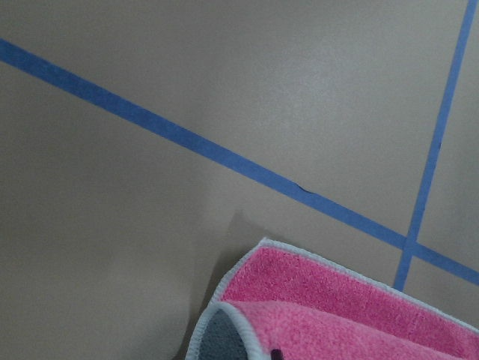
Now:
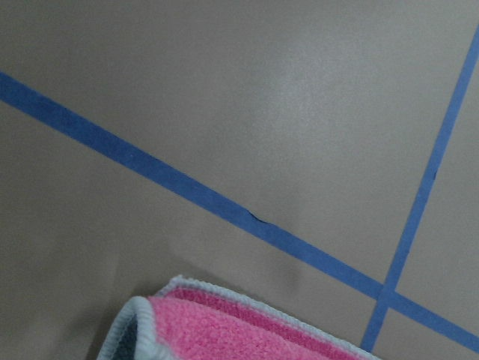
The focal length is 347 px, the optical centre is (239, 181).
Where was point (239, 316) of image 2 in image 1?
[299, 266]
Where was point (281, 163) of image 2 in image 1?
[317, 145]
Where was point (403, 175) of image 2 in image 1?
[414, 146]
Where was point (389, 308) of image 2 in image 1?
[413, 256]
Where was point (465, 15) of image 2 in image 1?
[452, 10]
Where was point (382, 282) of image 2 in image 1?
[406, 235]
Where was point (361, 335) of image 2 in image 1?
[393, 278]
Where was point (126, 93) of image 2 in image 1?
[199, 100]
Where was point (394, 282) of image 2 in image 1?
[415, 234]
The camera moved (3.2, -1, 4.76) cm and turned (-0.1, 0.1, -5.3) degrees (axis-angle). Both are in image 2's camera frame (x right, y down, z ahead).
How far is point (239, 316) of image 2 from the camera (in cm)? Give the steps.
Match in image 1: (299, 266)
Lens distortion: small
With the camera's turn undone = (299, 266) rotated by (0.1, -0.1, 5.3) degrees = (290, 270)
Parallax in x = 290 - 239 = 51 px
Pixels from centre = 290 - 239 = 51 px
Depth = (focal length · move right - pixels from centre · move ahead) / parallax = (347 · 3.2 - 51 · 4.76) / 51 = (1110.4 - 242.76) / 51 = 867.64 / 51 = 17.0 cm
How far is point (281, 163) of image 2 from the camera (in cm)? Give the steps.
Match in image 1: (317, 145)
Lens distortion: small
With the camera's turn undone = (317, 145) rotated by (0.1, -0.1, 5.3) degrees = (319, 152)
Parallax in x = 319 - 281 = 38 px
Pixels from centre = 319 - 239 = 80 px
Depth = (focal length · move right - pixels from centre · move ahead) / parallax = (347 · 3.2 - 80 · 4.76) / 38 = (1110.4 - 380.8) / 38 = 729.6 / 38 = 19.2 cm
